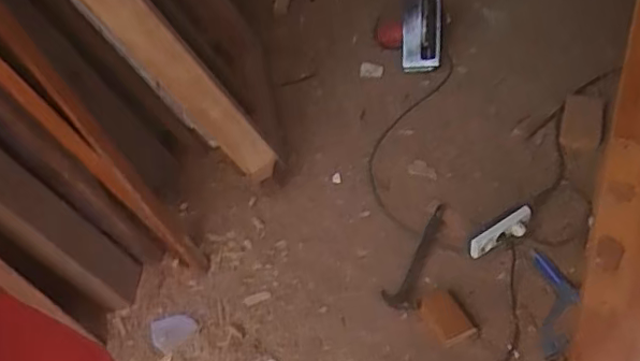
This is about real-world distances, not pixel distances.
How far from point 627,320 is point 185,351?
1055mm

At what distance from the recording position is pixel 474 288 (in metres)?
1.510

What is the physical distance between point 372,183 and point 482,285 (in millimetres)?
416

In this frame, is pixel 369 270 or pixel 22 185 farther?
pixel 369 270

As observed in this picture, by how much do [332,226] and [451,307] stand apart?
0.385 meters

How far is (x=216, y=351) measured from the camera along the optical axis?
1412mm

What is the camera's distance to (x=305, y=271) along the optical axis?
1.569 metres

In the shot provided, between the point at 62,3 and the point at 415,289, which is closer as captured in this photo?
the point at 62,3

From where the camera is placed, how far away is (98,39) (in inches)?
54.40

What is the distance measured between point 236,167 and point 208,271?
325 mm

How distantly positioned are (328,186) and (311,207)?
86mm

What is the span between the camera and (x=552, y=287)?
146.7cm

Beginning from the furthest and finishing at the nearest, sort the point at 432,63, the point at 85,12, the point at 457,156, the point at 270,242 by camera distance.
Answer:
the point at 432,63, the point at 457,156, the point at 270,242, the point at 85,12

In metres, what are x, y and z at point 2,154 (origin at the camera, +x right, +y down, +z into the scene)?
(-0.678, -0.056, 1.296)

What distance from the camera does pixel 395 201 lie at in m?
1.696

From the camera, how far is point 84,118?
4.082 feet

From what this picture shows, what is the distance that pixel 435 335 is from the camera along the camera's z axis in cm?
141.9

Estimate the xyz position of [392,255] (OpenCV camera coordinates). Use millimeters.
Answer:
(190, 196, 1592)

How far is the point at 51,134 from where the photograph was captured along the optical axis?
121.7 centimetres

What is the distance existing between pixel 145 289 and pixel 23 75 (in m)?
0.645

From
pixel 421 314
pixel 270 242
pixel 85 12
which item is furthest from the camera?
pixel 270 242

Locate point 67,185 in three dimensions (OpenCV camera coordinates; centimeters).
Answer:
(-56.4, 1.1, 135.3)

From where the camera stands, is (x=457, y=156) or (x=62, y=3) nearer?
(x=62, y=3)
